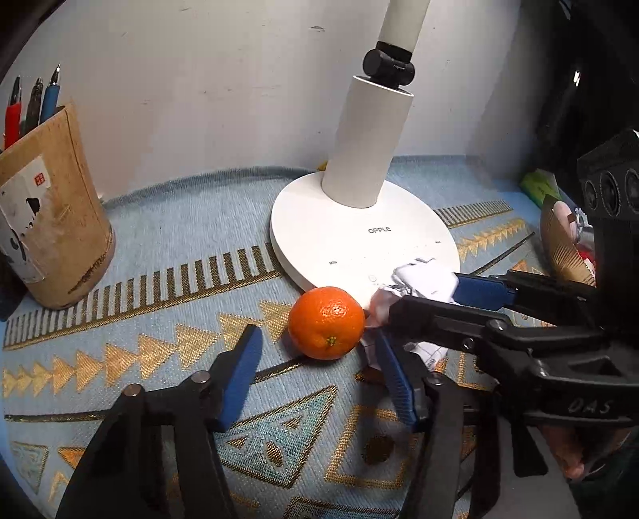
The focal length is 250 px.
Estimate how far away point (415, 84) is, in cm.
19.9
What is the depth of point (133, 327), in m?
0.115
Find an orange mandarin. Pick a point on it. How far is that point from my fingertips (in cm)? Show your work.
Where the fingertips would meet: at (316, 330), depth ≈ 13.1 cm
Orange mandarin: at (326, 322), depth ≈ 10.7 cm
Ahead = object depth - fingertip depth = 10.7 - 13.1 = -2.4 cm
Right of the fingertips ≈ 0.5 cm
Down from the fingertips ≈ -1.0 cm
Distance = √(ahead² + right² + down²) = √((-2.4)² + 0.5² + (-1.0)²) = 2.6 cm
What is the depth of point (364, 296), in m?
0.142
